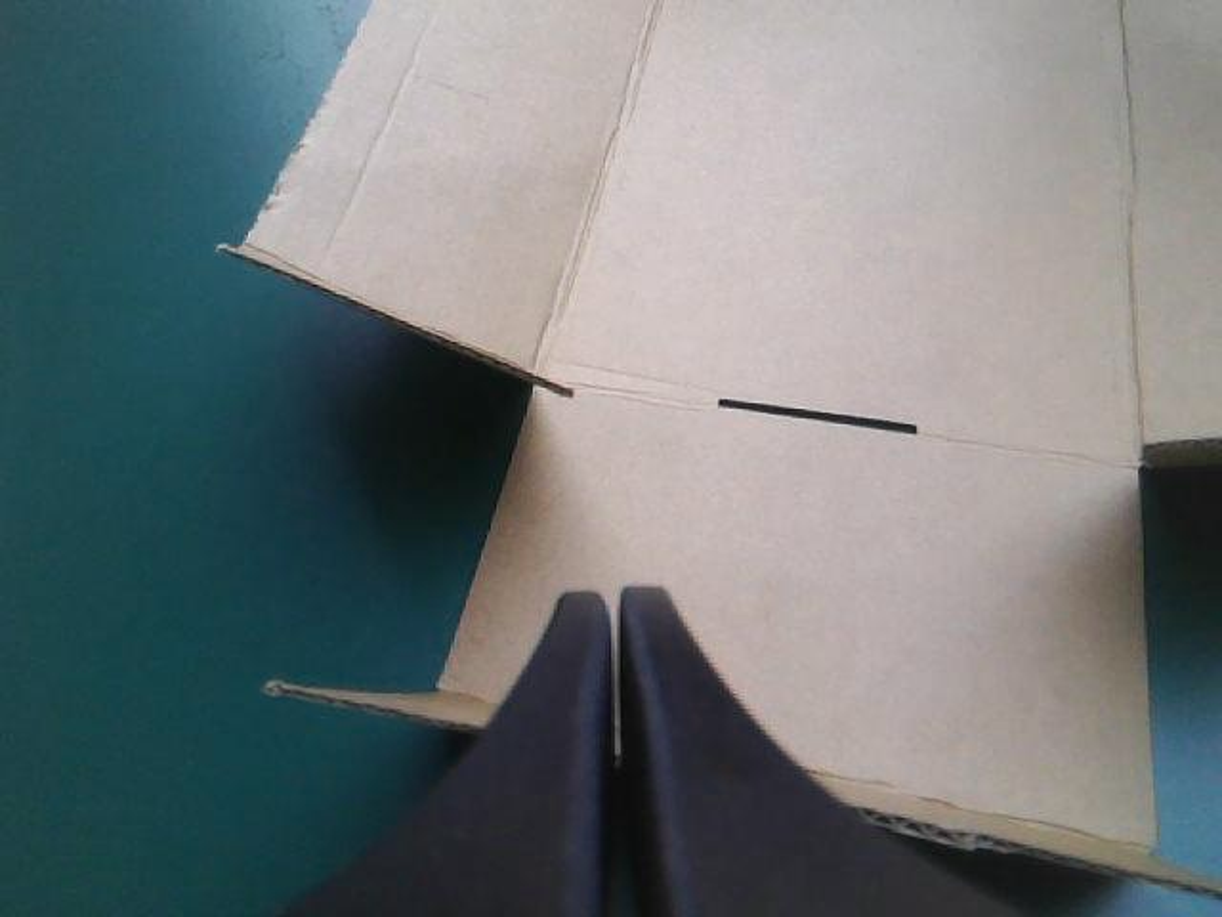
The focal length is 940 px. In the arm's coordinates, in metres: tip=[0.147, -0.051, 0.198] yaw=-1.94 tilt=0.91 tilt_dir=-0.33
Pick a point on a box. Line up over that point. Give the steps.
Box: at (846, 277)
Going straight down, the gripper lands at: (644, 819)
Gap right in the image ≈ 0.073 m
Gap up in the image ≈ 0.159 m
Image right, in the arm's axes = (cos(yaw), sin(yaw)) = (cos(-1.94), sin(-1.94)) = (-0.361, -0.933)
Image up, in the arm's axes = (-sin(yaw), cos(yaw)) = (0.933, -0.361)
Move = gap right · image right + gap up · image up = 0.073 · (-0.361, -0.933) + 0.159 · (0.933, -0.361) = (0.122, -0.126) m
Target = tip + move = (0.147, -0.051) + (0.122, -0.126) = (0.269, -0.177) m
Distance to move = √(0.122² + (-0.126)²) = 0.175 m
Lined up before the move (within 0.02 m)? 0.175 ≥ 0.02, so no
